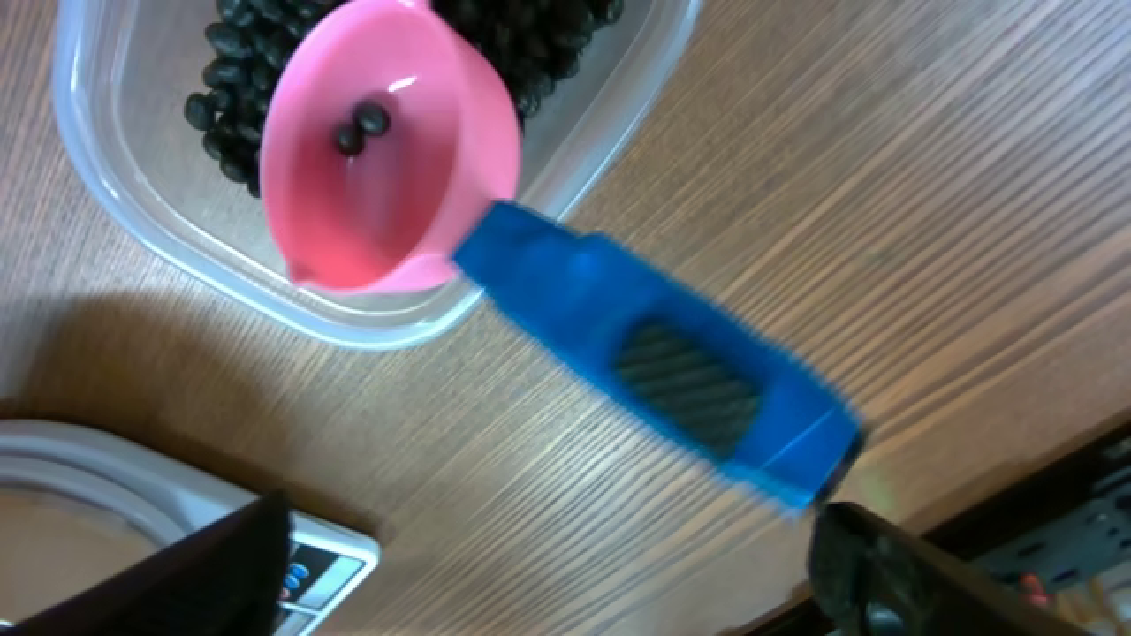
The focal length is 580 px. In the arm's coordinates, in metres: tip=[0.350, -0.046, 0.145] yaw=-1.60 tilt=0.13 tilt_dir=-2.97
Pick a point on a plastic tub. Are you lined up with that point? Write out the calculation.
Plastic tub: at (131, 46)
Spot straight below the gripper: (551, 196)
Error right in the image ≈ -0.102 m
Error up in the image ≈ 0.062 m
Image right, in the arm's axes = (cos(yaw), sin(yaw)) = (cos(-1.60), sin(-1.60)) = (-0.029, -1.000)
Image up, in the arm's axes = (-sin(yaw), cos(yaw)) = (1.000, -0.029)
Move = error right × image right + error up × image up = -0.102 × (-0.029, -1.000) + 0.062 × (1.000, -0.029) = (0.065, 0.100) m
New position = tip + move = (0.350, -0.046) + (0.065, 0.100) = (0.415, 0.054) m
Distance to move = √(0.065² + 0.100²) = 0.119 m
Lined up (within 0.02 m)? 0.119 ≥ 0.02, so no
